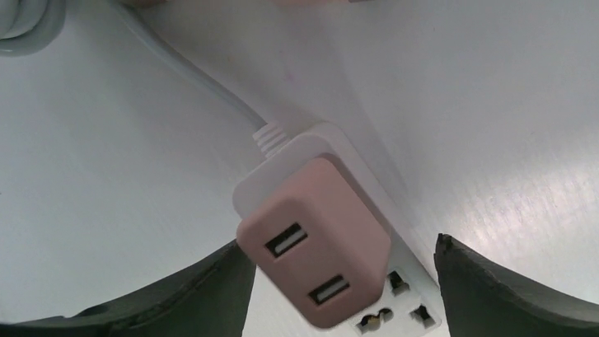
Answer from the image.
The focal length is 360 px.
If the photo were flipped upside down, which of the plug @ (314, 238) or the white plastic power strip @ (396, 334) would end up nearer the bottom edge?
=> The plug
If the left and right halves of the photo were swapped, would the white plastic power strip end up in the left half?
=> Yes
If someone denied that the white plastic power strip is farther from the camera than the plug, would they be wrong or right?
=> Wrong
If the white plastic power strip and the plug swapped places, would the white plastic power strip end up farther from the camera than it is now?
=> No
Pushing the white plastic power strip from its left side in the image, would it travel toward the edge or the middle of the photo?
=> The edge
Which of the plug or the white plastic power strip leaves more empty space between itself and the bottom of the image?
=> The plug
